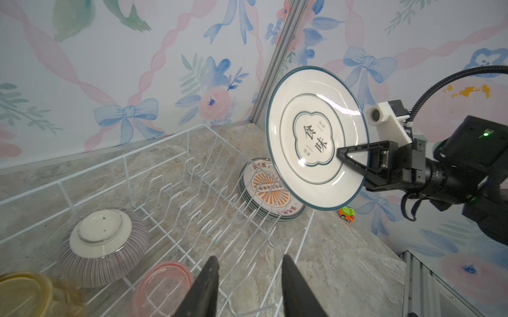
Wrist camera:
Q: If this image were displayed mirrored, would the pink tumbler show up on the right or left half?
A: Right.
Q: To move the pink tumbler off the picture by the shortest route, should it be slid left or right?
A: Left.
